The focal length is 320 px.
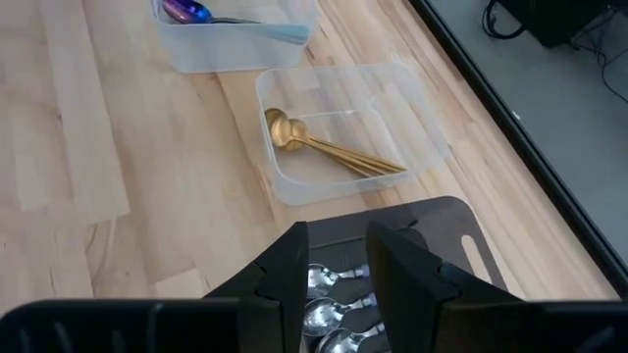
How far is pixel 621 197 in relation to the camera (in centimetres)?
169.7

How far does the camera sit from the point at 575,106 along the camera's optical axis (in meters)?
1.947

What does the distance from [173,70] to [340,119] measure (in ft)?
0.769

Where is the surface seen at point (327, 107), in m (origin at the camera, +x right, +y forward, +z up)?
(0.022, 0.451, 0.100)

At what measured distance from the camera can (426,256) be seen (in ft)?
0.257

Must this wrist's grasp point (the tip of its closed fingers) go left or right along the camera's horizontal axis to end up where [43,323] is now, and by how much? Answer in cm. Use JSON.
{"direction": "left", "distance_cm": 4.0}

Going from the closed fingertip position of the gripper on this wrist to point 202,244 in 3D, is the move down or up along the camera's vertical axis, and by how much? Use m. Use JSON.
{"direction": "down", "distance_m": 0.051}

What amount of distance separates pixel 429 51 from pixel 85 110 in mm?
527

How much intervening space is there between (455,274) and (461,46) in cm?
58.7

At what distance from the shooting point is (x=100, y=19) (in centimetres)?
43.1

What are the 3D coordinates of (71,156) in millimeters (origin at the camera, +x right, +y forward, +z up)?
(-262, 344, 24)

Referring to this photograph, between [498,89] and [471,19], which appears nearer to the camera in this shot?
[498,89]

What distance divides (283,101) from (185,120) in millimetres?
129

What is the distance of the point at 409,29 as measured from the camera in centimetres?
57.1

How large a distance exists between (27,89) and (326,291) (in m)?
0.410

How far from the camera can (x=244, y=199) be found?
365 mm

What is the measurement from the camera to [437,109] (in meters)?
0.499

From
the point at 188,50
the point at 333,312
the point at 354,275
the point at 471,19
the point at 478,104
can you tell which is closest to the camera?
the point at 333,312

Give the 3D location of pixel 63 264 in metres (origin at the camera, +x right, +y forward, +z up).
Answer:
(-0.235, 0.298, -0.082)

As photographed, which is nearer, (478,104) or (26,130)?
(26,130)

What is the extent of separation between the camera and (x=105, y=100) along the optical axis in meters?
0.380

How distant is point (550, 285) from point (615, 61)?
2741 mm

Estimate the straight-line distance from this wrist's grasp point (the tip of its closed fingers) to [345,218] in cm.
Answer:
25.8

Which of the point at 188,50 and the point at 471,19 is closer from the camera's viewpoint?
the point at 188,50

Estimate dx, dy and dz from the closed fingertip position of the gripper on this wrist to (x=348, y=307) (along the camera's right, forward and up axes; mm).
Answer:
(28, 221, -116)

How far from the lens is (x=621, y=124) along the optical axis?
1965 mm

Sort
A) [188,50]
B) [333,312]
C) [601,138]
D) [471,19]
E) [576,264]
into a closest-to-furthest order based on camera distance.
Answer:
[333,312] → [188,50] → [576,264] → [601,138] → [471,19]
